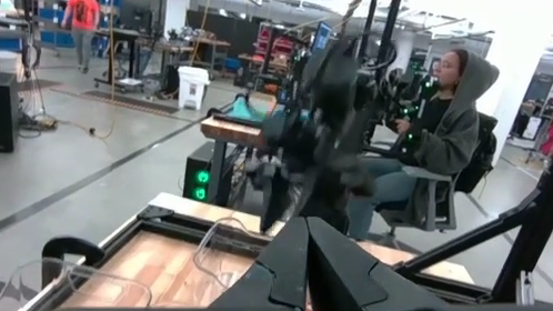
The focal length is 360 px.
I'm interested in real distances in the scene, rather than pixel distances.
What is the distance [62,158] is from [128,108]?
2.107 meters

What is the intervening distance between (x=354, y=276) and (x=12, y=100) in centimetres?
386.0

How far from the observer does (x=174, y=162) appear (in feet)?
11.784

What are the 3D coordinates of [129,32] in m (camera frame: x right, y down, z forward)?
(-2.140, -1.780, 5.270)

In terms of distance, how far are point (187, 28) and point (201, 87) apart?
0.947m

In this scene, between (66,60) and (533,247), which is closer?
(533,247)

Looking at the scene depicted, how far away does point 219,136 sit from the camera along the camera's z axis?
1773 mm

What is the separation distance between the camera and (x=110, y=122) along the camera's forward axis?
4443mm

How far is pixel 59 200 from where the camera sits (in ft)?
8.329

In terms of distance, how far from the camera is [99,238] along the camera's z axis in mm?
2211

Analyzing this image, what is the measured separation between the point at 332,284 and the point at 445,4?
561.9 cm

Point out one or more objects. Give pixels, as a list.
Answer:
- seated person [439, 136]

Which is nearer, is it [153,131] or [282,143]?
[282,143]

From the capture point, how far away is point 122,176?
10.169ft

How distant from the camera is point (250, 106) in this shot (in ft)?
7.012

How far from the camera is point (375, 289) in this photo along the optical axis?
62 millimetres

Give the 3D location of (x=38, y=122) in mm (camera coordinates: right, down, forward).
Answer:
(-2499, -343, 3743)
